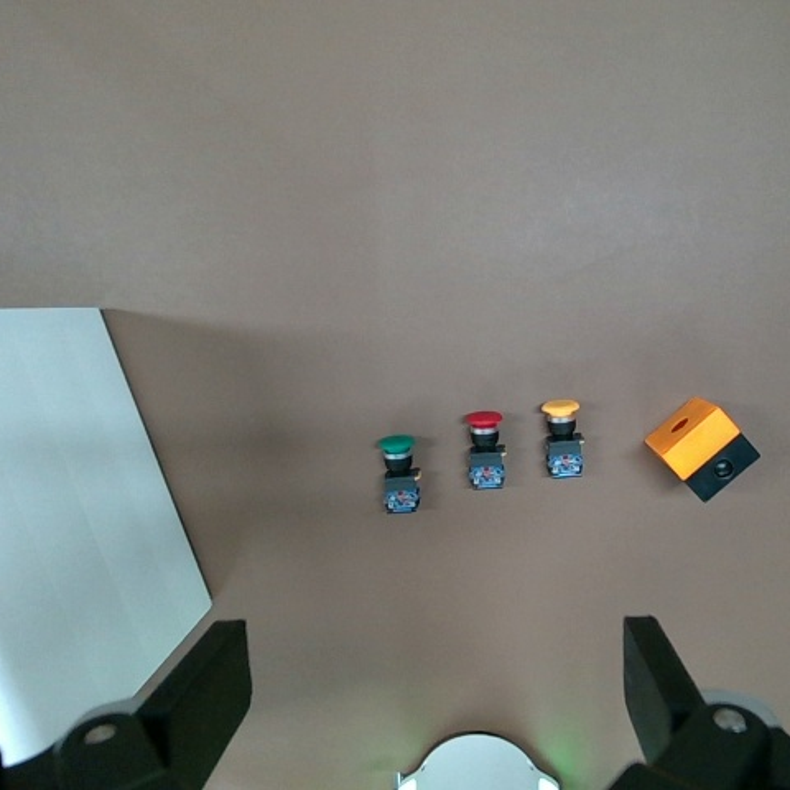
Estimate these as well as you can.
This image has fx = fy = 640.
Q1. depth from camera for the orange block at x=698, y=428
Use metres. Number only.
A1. 0.600

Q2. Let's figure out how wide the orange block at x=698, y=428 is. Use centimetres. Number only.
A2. 7.1

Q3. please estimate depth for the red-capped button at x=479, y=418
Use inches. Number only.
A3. 25.7

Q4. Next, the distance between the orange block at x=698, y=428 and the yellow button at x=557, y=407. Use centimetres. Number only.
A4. 13.8

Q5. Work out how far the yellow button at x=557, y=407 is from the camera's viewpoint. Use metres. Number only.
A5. 0.649

